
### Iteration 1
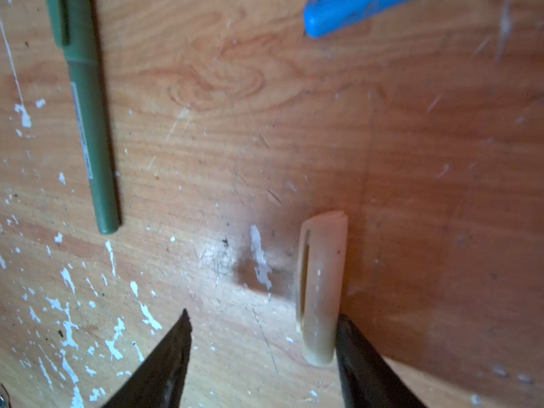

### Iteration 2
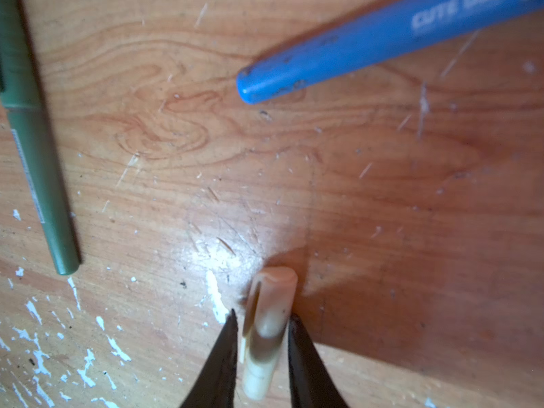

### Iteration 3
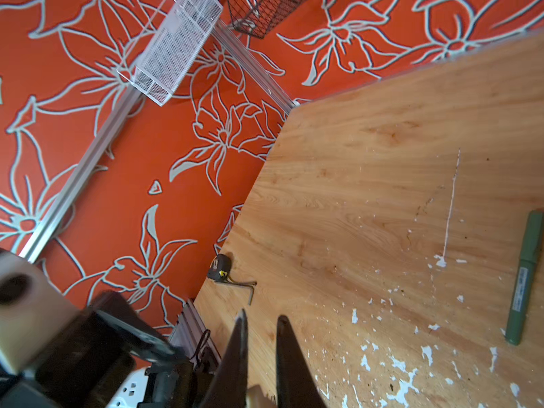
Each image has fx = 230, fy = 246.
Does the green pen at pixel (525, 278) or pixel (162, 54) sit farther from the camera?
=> pixel (162, 54)
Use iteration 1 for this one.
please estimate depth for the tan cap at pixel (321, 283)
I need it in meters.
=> approximately 0.085 metres
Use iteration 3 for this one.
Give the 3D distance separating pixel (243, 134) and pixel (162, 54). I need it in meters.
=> approximately 0.341 metres
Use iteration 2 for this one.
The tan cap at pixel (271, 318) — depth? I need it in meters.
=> approximately 0.086 metres
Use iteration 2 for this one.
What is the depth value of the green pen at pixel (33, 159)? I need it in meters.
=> approximately 0.102 metres
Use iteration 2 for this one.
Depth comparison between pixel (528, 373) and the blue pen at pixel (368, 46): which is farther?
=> pixel (528, 373)
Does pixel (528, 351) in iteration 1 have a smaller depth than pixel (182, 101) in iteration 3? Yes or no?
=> yes
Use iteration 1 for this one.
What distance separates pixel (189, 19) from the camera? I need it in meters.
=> approximately 0.089 metres
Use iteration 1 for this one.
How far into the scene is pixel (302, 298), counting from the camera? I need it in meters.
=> approximately 0.092 metres
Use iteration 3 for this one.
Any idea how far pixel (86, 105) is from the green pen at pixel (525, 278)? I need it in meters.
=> approximately 0.836 metres
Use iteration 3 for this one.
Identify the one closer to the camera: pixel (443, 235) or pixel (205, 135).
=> pixel (443, 235)
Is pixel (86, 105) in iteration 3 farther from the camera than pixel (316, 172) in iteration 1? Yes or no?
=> yes
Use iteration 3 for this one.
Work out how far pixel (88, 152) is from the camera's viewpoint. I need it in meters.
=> approximately 0.533 metres
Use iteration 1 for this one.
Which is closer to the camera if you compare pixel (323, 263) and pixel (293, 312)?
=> pixel (323, 263)
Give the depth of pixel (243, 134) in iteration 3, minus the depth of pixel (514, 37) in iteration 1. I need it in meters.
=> 0.732 metres
